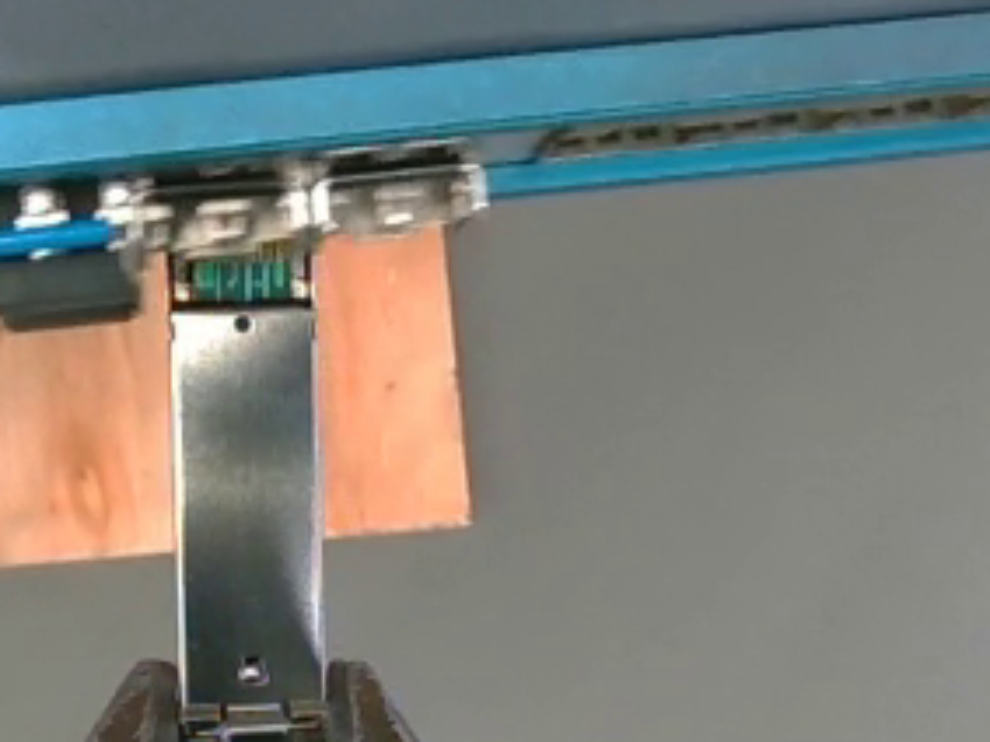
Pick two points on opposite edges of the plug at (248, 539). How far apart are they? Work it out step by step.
Actual size ~ 1.3 cm
Edge pixels: (179, 541), (319, 537)
Size in pixels = sqrt((319 - 179)**2 + (541 - 537)**2) = 140 px
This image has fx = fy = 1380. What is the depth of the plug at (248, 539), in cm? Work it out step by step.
Distance from the camera = focal length * actual size / size in pixels = 1380 * 1.3 / 140 = 12.8 cm
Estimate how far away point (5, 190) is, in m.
0.109
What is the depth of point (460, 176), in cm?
11.0
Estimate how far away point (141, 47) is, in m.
0.100
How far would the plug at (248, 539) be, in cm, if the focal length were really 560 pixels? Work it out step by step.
Distance from the camera = focal length * actual size / size in pixels = 560 * 1.3 / 140 = 5.2 cm
